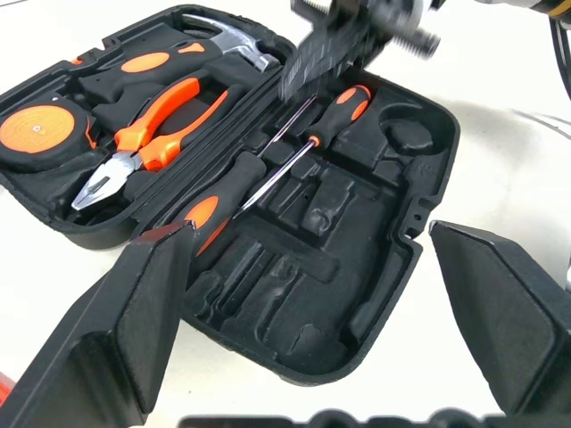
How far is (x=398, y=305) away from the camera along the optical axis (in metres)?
0.217

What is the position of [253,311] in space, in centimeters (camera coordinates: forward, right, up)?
(18.6, -1.6, -5.1)

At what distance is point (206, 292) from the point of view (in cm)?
18.6

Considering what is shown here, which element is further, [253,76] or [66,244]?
[253,76]

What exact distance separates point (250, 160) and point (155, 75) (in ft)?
0.356

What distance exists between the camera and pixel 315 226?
0.718ft

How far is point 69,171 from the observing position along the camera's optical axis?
217mm

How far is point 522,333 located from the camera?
0.215 ft

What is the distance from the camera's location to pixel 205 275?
0.194 metres

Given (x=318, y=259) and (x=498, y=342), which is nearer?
(x=498, y=342)

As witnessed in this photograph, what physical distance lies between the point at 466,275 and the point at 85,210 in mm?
203

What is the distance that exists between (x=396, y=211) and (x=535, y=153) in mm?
177

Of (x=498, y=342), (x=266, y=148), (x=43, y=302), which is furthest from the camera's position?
(x=266, y=148)

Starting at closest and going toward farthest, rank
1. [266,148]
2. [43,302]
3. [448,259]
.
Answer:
[448,259]
[43,302]
[266,148]

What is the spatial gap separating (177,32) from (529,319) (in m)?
0.336

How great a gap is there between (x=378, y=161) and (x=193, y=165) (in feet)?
0.436

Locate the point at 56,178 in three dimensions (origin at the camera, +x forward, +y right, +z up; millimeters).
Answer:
(213, -139, 22)

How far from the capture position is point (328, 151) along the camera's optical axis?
0.857 feet

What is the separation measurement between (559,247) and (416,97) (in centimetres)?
15.7

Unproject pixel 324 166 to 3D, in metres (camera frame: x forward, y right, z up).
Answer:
(0.261, 0.029, 0.036)

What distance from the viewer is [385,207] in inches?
9.69

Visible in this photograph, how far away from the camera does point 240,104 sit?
0.259m

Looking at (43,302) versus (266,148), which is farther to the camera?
(266,148)
